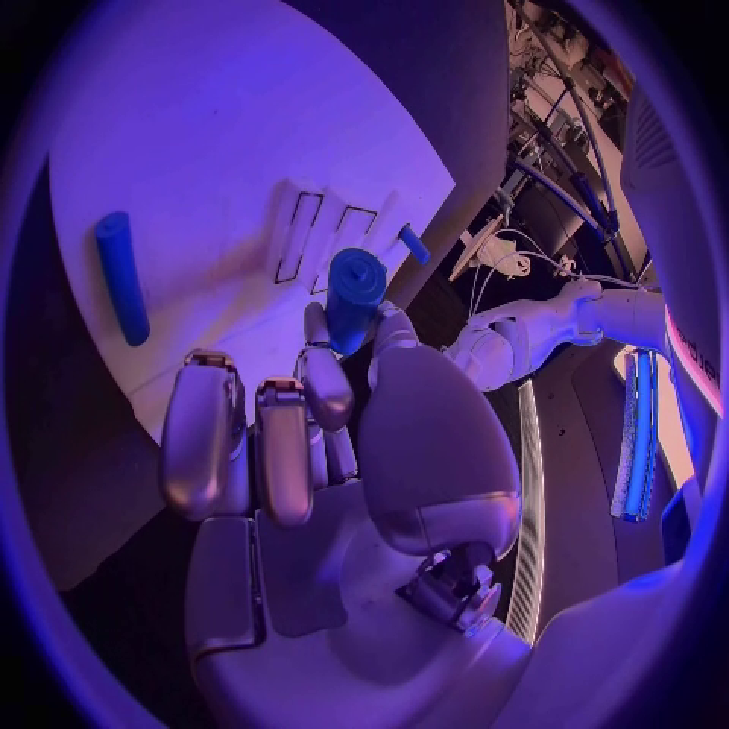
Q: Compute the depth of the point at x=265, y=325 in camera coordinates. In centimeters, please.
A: 17.3 cm
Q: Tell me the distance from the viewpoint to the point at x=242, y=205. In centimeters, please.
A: 8.2 cm
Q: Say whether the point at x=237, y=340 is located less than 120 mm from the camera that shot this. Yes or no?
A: no
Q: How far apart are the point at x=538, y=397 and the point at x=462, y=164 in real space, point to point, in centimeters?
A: 302.7 cm
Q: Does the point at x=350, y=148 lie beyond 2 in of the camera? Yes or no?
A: yes
